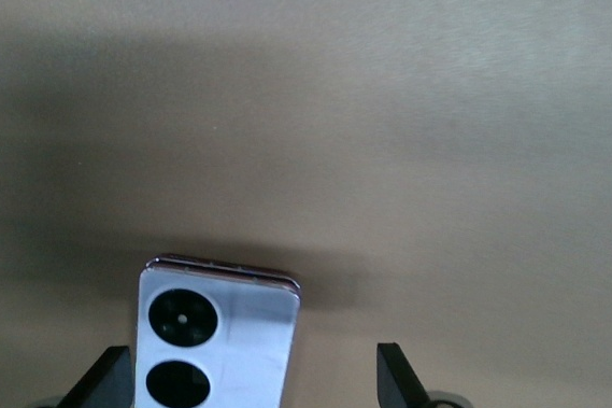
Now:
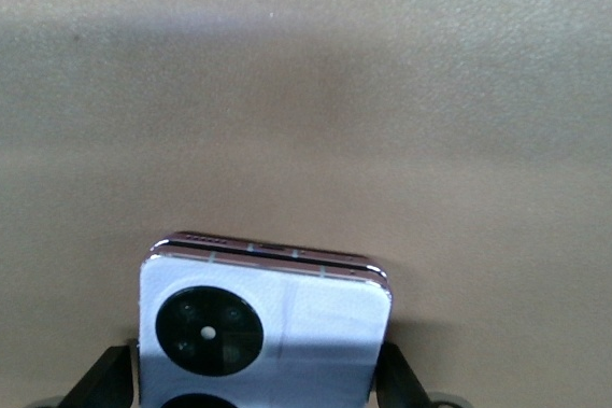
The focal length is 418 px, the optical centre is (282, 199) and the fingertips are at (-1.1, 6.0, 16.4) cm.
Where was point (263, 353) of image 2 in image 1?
[217, 332]
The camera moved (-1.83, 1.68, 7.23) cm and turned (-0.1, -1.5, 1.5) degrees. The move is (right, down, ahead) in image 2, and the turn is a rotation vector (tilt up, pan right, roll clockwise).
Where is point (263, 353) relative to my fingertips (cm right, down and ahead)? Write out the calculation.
Same point in image 1: (217, 332)
Lens distortion: small
Without the rotation = (217, 332) rotated by (0.1, 1.5, -1.5) degrees = (232, 332)
Disparity in x = 232 - 263 = -31 px
Pixels from centre = 232 - 282 = -50 px
Depth = (focal length · move right - pixels from centre · move ahead) / disparity = (418 · (-1.83) - (-50) · 7.23) / (-31) = (-764.94 - (-361.5)) / (-31) = -403.44 / (-31) = 13.0 cm
Right of the camera = (x - centre x) · depth / focal length = (263 - 282) · 13.0 / 418 = -0.6 cm
Down from the camera = (y - centre y) · depth / focal length = (353 - 199) · 13.0 / 418 = 4.8 cm
From the fingertips = (right, down, depth) - fingertips = (-0.6, 4.8, 13.0) - (-1.1, 6.0, 16.4) = (0.5, -1.2, -3.4) cm
If I closed now, would that point be between the fingertips? maybe
